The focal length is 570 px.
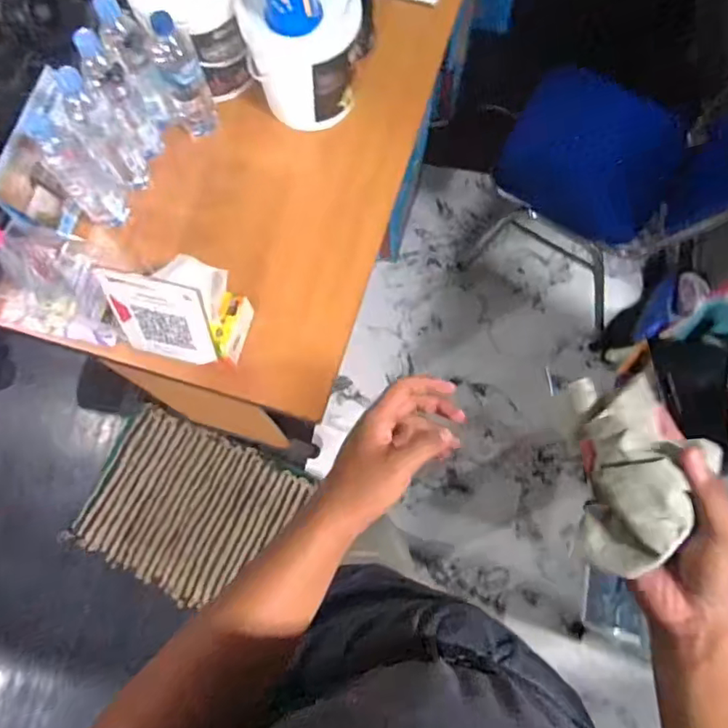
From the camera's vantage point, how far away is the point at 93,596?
1640 mm

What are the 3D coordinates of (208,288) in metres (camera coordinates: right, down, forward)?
(-0.244, -0.119, 0.885)

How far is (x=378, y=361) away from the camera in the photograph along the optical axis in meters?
1.807

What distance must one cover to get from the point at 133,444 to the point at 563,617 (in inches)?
54.16

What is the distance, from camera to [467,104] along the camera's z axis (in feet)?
7.241

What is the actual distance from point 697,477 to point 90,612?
5.652ft

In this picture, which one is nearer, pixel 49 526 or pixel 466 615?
pixel 466 615

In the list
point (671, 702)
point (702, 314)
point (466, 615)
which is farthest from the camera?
point (702, 314)

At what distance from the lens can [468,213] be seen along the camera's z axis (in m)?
1.996

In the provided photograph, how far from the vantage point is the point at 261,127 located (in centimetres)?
110.1

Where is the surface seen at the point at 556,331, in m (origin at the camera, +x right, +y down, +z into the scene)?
(0.630, -0.106, 1.846)

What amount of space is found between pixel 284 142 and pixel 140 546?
1241mm

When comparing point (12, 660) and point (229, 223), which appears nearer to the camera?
point (229, 223)

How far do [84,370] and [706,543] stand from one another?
1.832 m

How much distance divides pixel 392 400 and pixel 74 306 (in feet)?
2.298

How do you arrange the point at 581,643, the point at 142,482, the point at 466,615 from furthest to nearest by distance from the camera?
the point at 142,482 → the point at 581,643 → the point at 466,615

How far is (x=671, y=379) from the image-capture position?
3.904 ft

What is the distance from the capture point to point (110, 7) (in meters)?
0.878

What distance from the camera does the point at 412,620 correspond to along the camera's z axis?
1.616 feet

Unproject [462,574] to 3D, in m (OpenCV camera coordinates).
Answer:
(0.279, 0.596, 1.600)

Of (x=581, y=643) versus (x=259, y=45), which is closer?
(x=259, y=45)

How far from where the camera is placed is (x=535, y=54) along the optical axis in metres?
2.402

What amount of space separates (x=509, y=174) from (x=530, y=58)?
1255mm
